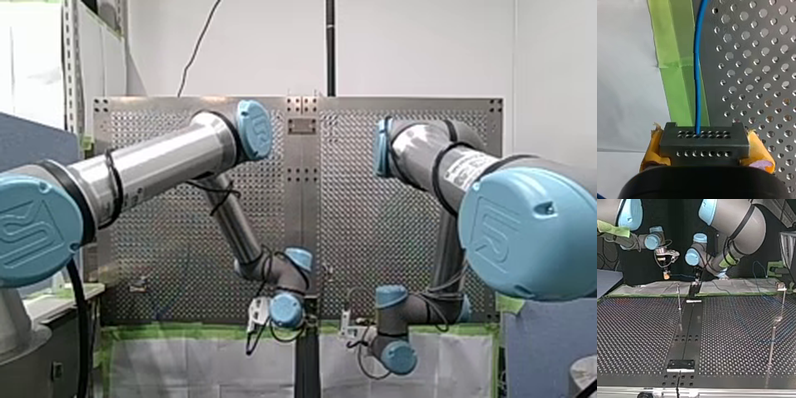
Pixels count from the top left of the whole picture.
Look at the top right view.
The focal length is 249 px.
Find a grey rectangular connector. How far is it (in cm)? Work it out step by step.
Pixel: (704, 138)
Edge pixels: (660, 144), (748, 144)
Apparent size = 748 - 660 = 88 px
Real size: about 4.0 cm
Distance from the camera = focal length * real size / apparent size = 249 * 4.0 / 88 = 11.3 cm
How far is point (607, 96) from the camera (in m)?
0.336
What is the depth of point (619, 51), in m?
0.310
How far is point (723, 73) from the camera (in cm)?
29.3
